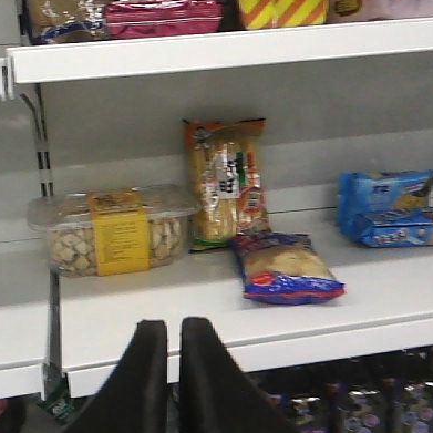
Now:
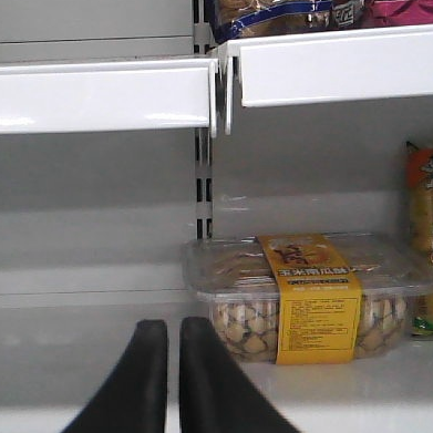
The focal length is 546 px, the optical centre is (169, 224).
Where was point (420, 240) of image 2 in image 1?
[194, 186]
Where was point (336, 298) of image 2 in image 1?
[130, 221]
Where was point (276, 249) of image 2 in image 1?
[96, 197]
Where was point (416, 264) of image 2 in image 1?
[189, 200]
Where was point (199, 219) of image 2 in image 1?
[43, 183]
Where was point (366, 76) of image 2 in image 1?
[81, 68]
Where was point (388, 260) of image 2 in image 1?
[171, 199]
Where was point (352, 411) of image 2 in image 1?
[142, 293]
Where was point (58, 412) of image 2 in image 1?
out of view
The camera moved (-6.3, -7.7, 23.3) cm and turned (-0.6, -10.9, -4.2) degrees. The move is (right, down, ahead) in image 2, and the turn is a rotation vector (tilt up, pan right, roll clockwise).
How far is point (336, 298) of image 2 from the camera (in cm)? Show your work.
Same point in image 1: (130, 221)
Lens distortion: small
Without the rotation = (130, 221) rotated by (0.6, 10.9, 4.2) degrees = (235, 216)
Disparity in x = 235 - 336 = -101 px
Pixels from centre = 235 - 169 = 66 px
Depth = (focal length * move right - pixels from centre * move ahead) / disparity = (546 * (-6.3) - 66 * 23.3) / (-101) = (-3439.8 - 1537.8) / (-101) = -4977.6 / (-101) = 49.3 cm
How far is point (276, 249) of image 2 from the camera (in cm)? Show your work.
Same point in image 1: (96, 197)
Lens distortion: small
Without the rotation = (96, 197) rotated by (0.6, 10.9, 4.2) degrees = (203, 190)
Disparity in x = 203 - 276 = -73 px
Pixels from centre = 203 - 169 = 34 px
Depth = (focal length * move right - pixels from centre * move ahead) / disparity = (546 * (-6.3) - 34 * 23.3) / (-73) = (-3439.8 - 792.2) / (-73) = -4232 / (-73) = 58.0 cm
